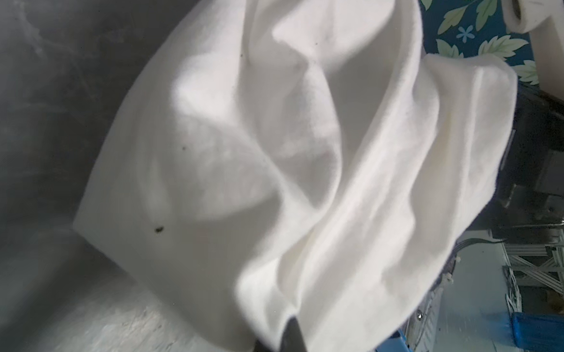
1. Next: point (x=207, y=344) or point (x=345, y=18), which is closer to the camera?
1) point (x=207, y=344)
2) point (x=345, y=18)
2
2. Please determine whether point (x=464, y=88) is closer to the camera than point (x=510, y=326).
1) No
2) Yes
2
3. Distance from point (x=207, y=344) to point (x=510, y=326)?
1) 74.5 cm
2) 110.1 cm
1
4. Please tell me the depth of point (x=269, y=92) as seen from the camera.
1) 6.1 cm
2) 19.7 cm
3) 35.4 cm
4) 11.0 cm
4
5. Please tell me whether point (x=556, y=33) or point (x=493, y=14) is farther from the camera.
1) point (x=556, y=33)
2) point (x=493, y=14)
2
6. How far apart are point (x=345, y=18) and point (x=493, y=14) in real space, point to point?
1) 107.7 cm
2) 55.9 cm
2
